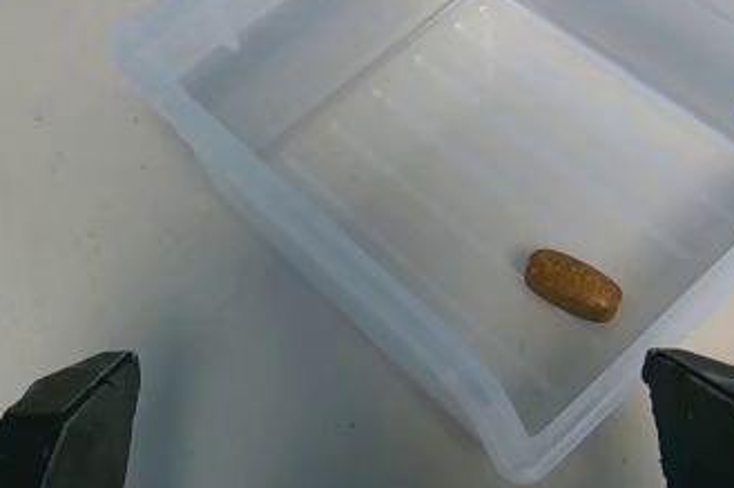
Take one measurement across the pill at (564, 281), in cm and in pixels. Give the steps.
Physical size: about 1.9 cm
Endpoints: (527, 262), (616, 307)
Size in the image = sqrt((616 - 527)^2 + (307 - 262)^2) = 100 px
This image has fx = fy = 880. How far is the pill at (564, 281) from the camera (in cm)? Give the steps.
Distance = focal length * physical size / size in the image = 880 * 1.9 / 100 = 16.7 cm
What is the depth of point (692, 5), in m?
0.198
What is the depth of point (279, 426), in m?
0.176
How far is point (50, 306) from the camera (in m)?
0.197
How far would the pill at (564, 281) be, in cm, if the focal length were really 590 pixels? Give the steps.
Distance = focal length * physical size / size in the image = 590 * 1.9 / 100 = 11.2 cm
